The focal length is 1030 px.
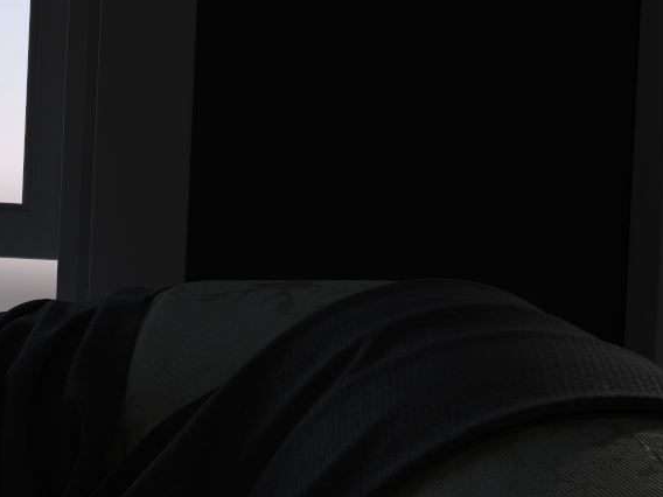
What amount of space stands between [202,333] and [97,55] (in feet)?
3.06

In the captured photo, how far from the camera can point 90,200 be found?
6.40ft

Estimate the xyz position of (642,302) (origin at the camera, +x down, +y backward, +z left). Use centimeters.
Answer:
(11, -216, -63)

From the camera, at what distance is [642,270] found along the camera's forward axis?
7.13ft

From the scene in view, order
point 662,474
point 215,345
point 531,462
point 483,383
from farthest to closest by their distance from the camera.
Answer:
point 215,345, point 483,383, point 531,462, point 662,474

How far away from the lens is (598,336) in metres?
2.22

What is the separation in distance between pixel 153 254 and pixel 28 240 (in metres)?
0.25

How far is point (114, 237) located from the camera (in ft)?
6.26

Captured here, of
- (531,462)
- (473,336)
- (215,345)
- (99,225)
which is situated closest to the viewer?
(531,462)

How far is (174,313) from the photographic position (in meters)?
1.28

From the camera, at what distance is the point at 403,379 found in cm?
92

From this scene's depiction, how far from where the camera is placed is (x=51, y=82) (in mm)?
1985

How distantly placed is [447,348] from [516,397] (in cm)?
11

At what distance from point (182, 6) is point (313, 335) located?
3.48 feet

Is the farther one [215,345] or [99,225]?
[99,225]

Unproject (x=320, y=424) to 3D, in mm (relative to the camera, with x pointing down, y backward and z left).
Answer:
(165, -963, 10)

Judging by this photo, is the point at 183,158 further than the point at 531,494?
Yes

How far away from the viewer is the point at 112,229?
1909 mm

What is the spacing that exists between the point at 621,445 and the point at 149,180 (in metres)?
1.32

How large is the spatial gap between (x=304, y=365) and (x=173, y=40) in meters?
1.06

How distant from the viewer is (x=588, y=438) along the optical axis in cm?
78

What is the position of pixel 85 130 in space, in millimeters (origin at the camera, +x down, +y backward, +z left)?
(-225, -1958, 467)

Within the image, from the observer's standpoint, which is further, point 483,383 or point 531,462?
point 483,383
